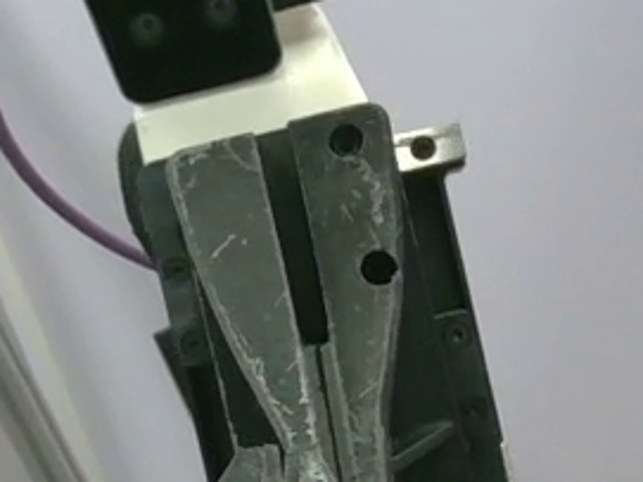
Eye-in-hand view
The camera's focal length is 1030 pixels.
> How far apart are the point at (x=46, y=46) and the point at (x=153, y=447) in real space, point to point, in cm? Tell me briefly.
Between the point at (x=46, y=46) and the point at (x=153, y=447), the distance is 34.0 cm.
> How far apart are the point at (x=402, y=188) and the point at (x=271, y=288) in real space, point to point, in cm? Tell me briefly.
Between the point at (x=402, y=188) and the point at (x=271, y=288), the distance is 3.7 cm.
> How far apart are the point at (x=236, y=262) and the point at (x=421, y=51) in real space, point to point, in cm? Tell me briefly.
Between the point at (x=236, y=262) and the point at (x=421, y=51), the distance is 55.8 cm.
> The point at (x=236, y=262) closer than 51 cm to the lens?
yes
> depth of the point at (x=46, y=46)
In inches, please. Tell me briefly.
In camera coordinates, the point at (x=46, y=46) has a depth of 30.9 in.
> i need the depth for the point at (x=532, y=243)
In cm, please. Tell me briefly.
The estimated depth of the point at (x=532, y=243) from the camera is 79.4 cm.
